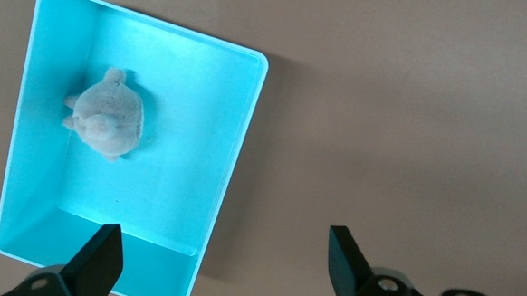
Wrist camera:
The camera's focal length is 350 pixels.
Operator: Is the small grey plush toy too far for the gripper's fingertips, given they can travel 13 inches at most?
Robot: no
Operator: Should the gripper go up or down in the frame to retreat from the blue container at pixel 196,81?
Robot: down
Operator: in this photo, which way does the blue container at pixel 196,81 have to slide to end up at the small grey plush toy: right or left?
Robot: left
